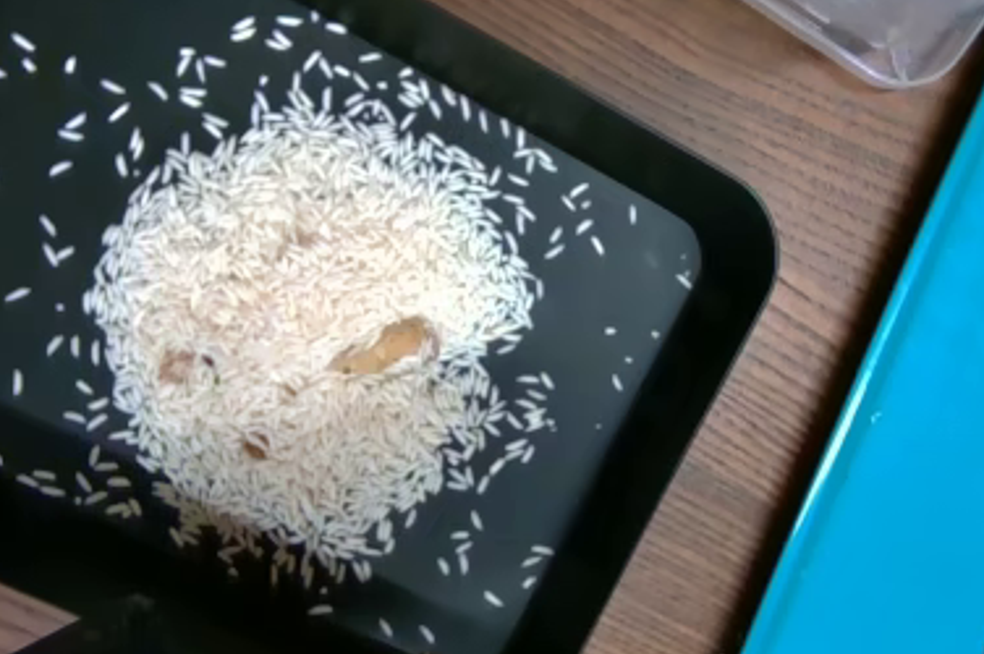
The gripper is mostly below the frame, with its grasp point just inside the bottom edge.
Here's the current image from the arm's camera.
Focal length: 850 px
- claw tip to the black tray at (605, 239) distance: 18.7 centimetres.
